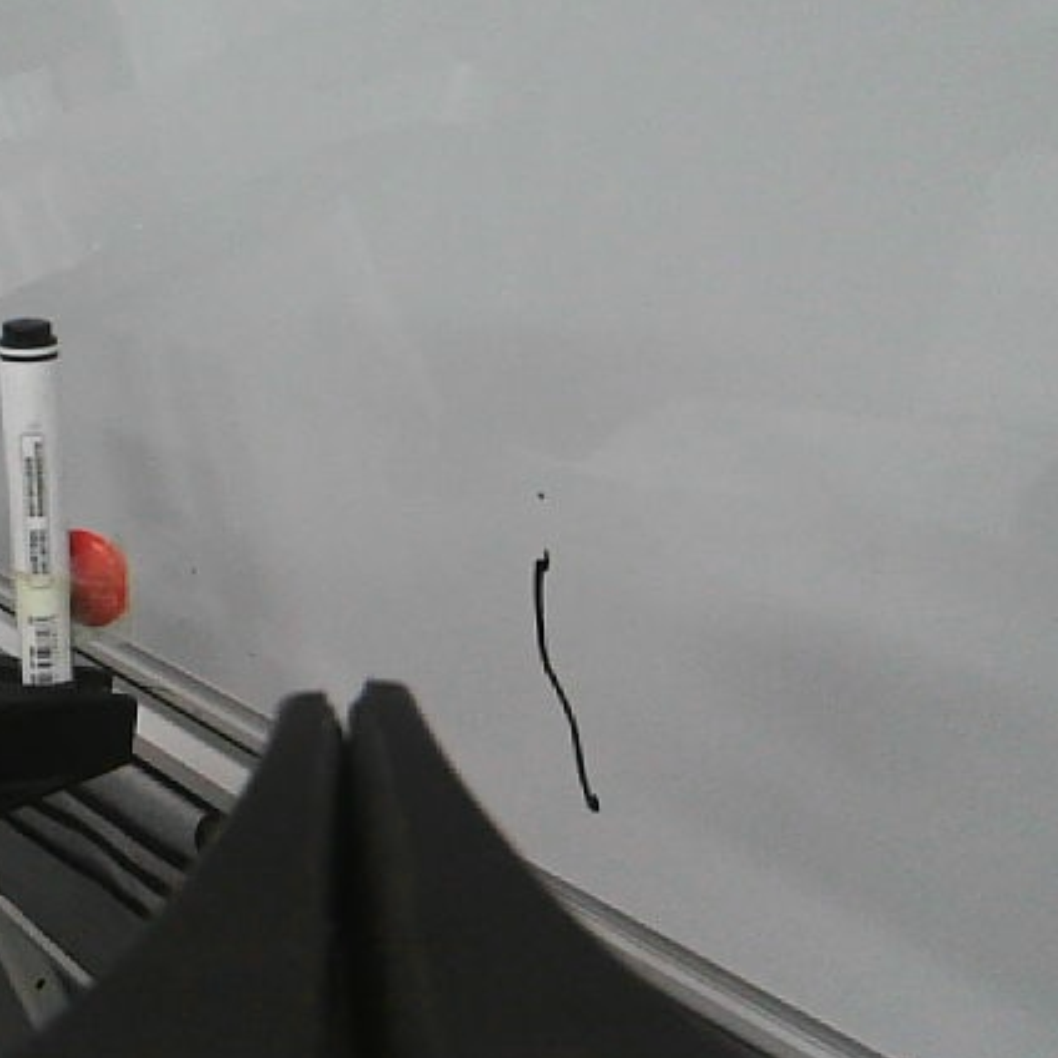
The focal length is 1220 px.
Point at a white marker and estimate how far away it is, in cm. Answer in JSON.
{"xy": [28, 348], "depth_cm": 30.9}
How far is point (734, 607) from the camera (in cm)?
26.0
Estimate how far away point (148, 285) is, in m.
0.369
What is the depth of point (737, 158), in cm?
20.9
